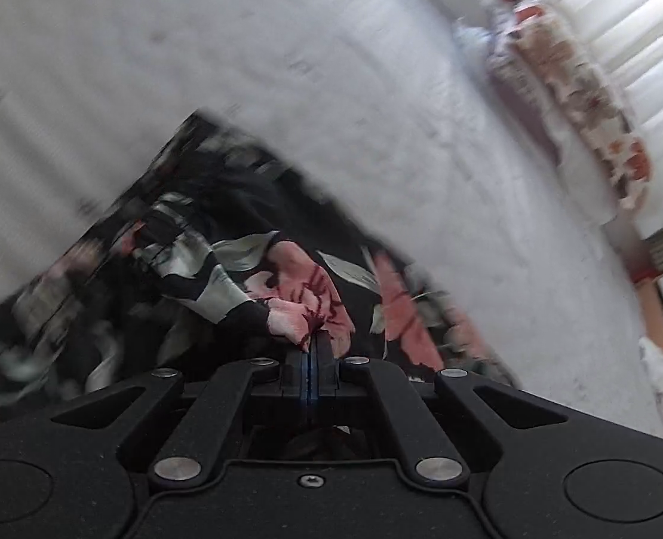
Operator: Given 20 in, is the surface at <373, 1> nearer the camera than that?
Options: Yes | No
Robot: No
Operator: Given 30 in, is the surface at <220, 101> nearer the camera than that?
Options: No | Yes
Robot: Yes
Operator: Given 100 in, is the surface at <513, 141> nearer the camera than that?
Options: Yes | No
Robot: Yes
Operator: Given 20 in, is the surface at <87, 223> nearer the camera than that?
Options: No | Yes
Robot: Yes
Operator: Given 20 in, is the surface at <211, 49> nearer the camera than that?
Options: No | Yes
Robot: Yes
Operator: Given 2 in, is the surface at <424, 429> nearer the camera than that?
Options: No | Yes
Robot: No
